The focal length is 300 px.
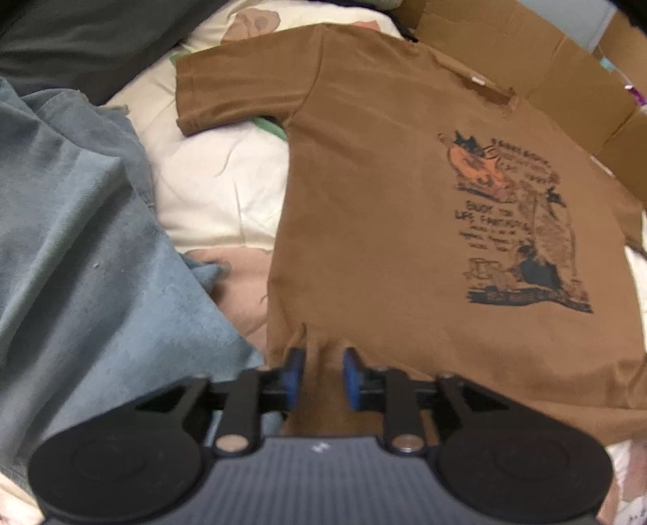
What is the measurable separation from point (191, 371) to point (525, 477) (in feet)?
0.518

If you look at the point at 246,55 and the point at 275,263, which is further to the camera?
the point at 246,55

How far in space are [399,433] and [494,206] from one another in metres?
0.274

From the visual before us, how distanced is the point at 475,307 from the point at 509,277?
0.054m

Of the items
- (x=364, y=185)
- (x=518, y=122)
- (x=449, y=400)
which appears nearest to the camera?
(x=449, y=400)

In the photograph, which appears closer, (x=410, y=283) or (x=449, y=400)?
(x=449, y=400)

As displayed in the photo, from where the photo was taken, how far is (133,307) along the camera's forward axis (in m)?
0.159

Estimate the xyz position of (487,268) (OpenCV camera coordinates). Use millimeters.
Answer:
(141, -13, 229)

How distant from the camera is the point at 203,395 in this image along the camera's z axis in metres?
0.082

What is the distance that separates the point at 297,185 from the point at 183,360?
0.148m

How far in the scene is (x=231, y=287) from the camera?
201 millimetres

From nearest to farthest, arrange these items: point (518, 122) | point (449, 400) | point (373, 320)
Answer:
point (449, 400) < point (373, 320) < point (518, 122)

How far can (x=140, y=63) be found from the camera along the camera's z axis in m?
0.268

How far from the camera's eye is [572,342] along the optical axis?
0.703 ft

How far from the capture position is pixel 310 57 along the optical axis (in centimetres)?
28.2

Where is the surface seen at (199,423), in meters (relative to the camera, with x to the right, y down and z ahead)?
(-0.035, 0.040, 0.074)

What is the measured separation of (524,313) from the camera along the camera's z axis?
218mm

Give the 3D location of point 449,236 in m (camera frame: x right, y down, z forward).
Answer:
(0.107, -0.040, 0.236)

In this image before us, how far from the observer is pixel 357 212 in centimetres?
22.5

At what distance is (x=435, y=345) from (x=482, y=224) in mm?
130

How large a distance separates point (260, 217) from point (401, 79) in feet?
0.908

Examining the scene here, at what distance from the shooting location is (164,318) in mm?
150
